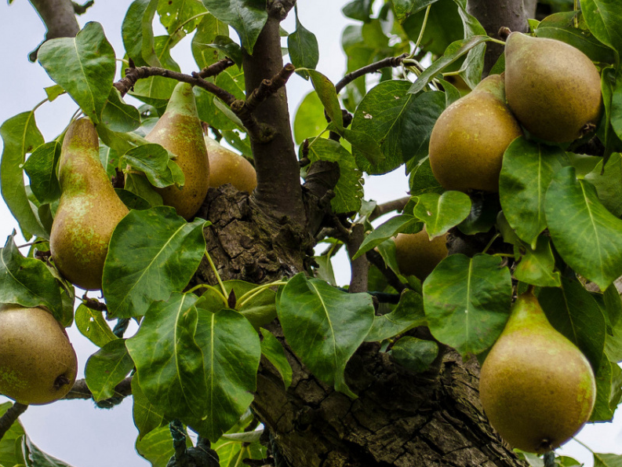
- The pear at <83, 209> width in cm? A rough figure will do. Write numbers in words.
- Four centimetres
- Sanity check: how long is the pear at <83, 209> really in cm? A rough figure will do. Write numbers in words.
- Ten centimetres
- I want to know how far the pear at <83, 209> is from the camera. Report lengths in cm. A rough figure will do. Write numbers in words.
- Seventy-eight centimetres
